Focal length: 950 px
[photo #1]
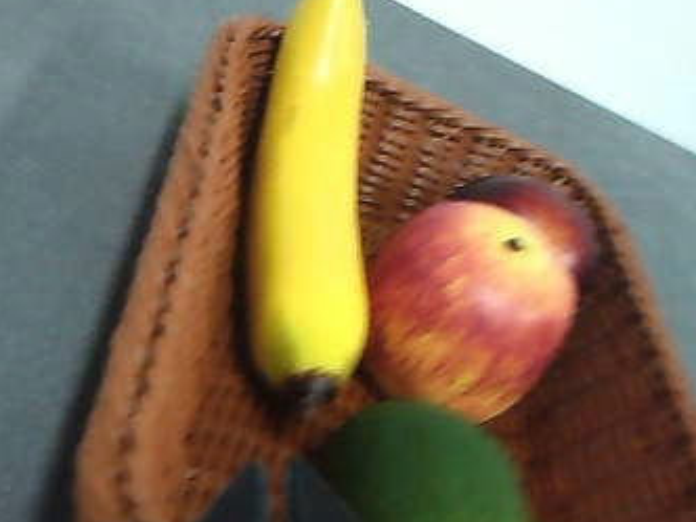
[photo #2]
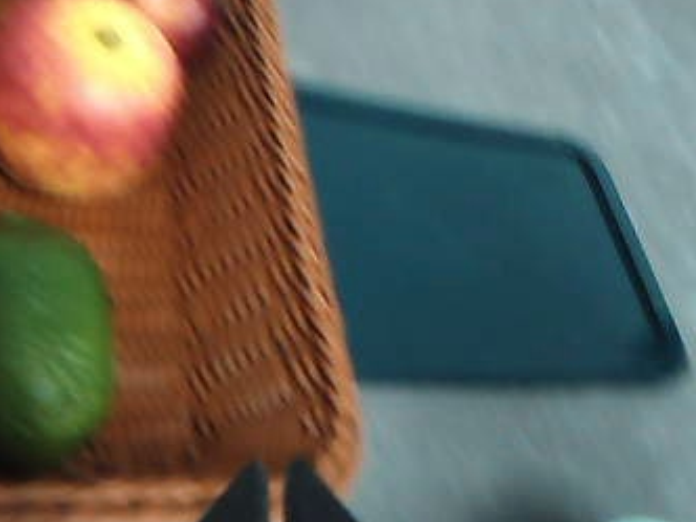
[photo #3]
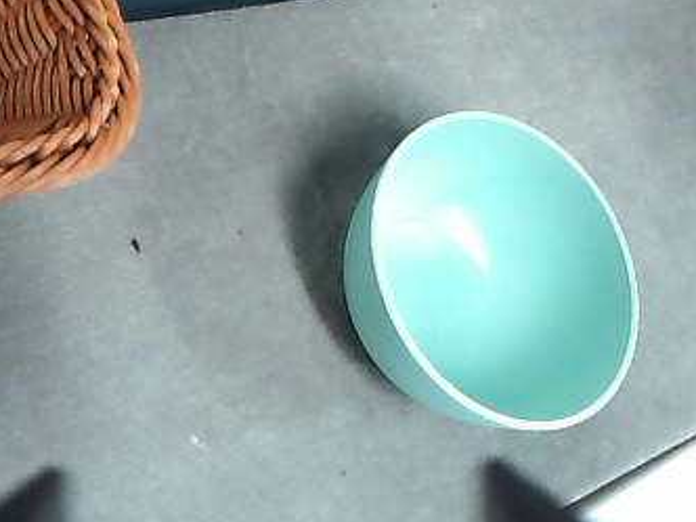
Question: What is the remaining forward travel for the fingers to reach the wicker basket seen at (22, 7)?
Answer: Around 20.6 centimetres

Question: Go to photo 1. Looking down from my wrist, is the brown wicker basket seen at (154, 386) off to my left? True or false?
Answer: True

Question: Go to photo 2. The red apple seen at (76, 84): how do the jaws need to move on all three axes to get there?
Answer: 6.8 centimetres left, then 1.5 centimetres up, then 21.0 centimetres forward

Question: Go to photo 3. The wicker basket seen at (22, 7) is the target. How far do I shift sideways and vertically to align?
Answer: 8.2 centimetres left, then 4.1 centimetres up

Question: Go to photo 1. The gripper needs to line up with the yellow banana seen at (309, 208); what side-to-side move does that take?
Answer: 1.0 centimetres right

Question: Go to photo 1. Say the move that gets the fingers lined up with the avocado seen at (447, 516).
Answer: 4.0 centimetres right, then 6.7 centimetres down

